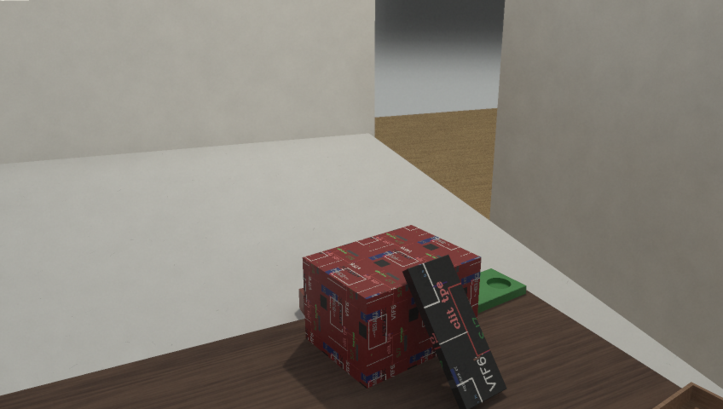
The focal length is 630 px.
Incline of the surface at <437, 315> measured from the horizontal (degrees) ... 51 degrees
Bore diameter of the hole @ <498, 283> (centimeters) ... 2.4 centimeters
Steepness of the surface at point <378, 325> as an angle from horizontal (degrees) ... 90 degrees
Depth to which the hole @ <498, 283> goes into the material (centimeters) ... 0.6 centimeters
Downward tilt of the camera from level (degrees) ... 20 degrees
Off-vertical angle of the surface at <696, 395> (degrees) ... 0 degrees
